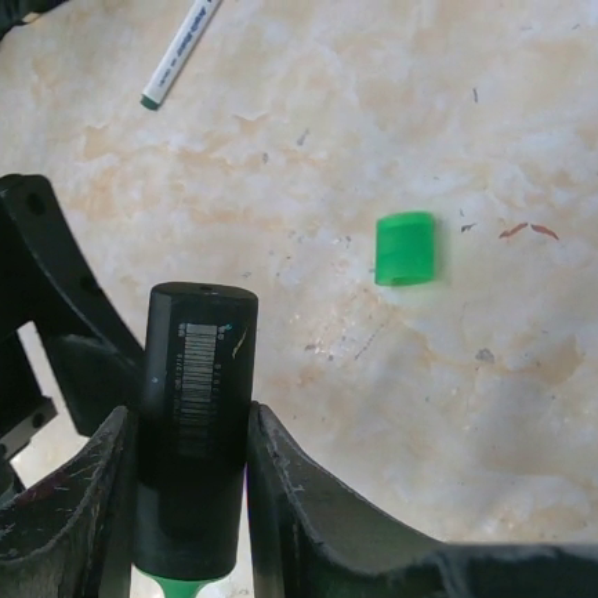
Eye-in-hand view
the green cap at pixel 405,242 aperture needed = 2.6 centimeters.
